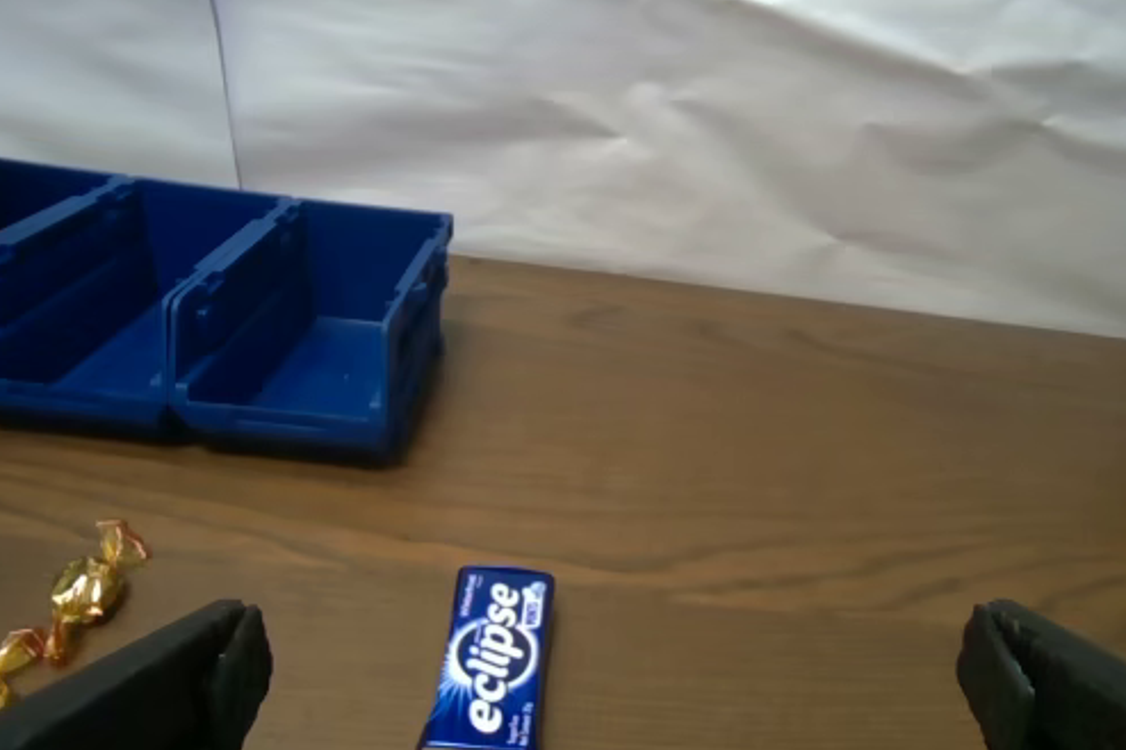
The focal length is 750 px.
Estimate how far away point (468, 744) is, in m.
0.23
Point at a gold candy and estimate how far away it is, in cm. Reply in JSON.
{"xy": [87, 593], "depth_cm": 27.0}
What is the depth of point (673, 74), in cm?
51.6
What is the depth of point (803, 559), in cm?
35.8
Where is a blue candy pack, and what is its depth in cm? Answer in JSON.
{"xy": [482, 730], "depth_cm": 23.3}
